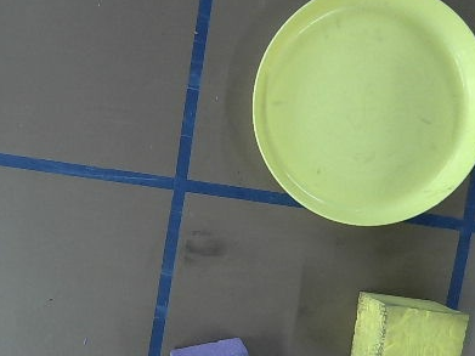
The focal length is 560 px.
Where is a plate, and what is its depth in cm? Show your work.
Position in the image: (371, 102)
Endpoints: (285, 190), (459, 17)
Span in the image = √((459 - 285)² + (190 - 17)²) = 245 px
Physical span ≈ 18.5 cm
Distance = focal length · physical span / span in the image = 560 · 18.5 / 245 = 42.3 cm
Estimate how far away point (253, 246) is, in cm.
46.2
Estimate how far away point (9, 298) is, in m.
0.47
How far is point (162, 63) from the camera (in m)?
0.45
